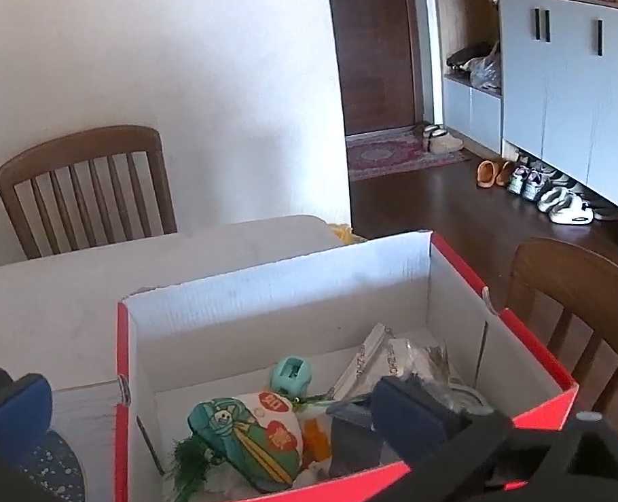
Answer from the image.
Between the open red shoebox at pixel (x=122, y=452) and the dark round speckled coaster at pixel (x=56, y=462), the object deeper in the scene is the dark round speckled coaster.
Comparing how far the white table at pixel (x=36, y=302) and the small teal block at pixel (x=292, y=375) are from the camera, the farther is the white table.
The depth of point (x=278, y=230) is 69.2 cm.
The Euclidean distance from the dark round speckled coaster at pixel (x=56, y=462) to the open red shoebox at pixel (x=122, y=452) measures 16.8 cm.
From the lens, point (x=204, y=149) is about 136.2 cm away.
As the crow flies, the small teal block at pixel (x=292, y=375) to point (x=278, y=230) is 32.8 cm.
